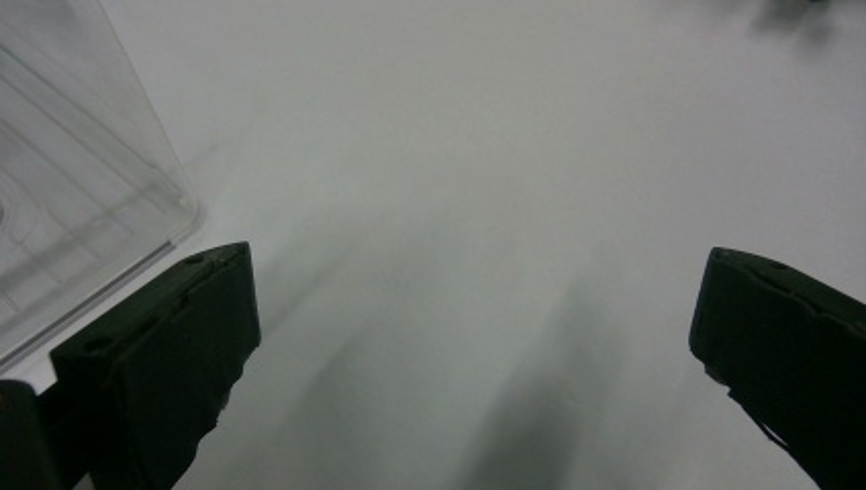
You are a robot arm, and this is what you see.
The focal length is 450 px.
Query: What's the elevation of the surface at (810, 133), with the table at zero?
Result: 0.0 centimetres
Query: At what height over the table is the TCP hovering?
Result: 2.7 centimetres
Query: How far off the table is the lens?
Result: 12.1 centimetres
